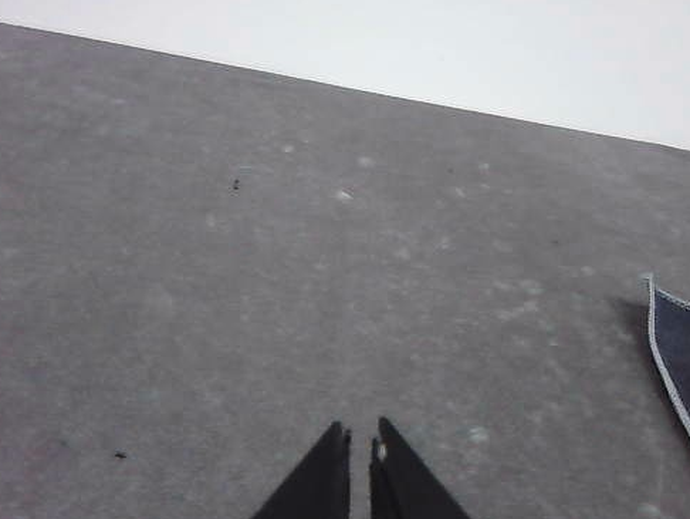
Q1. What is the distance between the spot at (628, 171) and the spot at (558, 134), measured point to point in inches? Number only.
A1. 3.8

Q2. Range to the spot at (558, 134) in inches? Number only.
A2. 28.3

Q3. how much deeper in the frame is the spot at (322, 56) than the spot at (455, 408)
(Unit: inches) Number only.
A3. 15.3

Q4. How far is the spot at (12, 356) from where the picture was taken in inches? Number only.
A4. 11.2

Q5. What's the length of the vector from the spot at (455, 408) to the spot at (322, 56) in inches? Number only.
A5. 19.2

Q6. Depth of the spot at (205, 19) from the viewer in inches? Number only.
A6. 26.7

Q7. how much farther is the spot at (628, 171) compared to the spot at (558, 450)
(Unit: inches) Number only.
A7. 14.1

